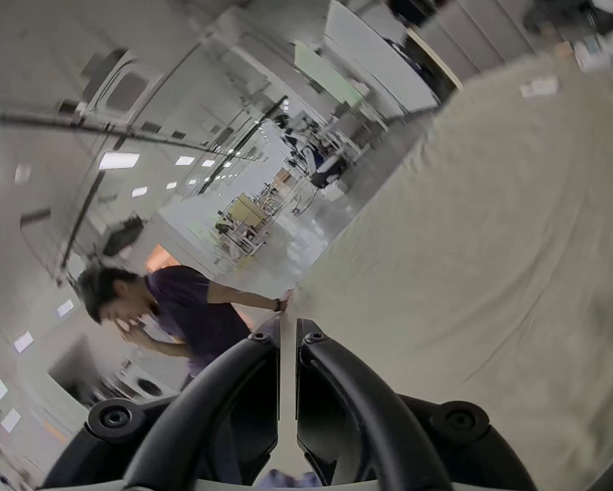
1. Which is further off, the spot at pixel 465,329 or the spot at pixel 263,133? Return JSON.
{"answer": "spot at pixel 263,133"}
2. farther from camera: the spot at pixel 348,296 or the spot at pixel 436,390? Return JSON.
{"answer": "spot at pixel 348,296"}
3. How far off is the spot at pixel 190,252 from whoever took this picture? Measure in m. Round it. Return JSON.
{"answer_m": 6.6}
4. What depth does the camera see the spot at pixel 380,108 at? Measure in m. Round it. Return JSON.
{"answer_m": 3.6}
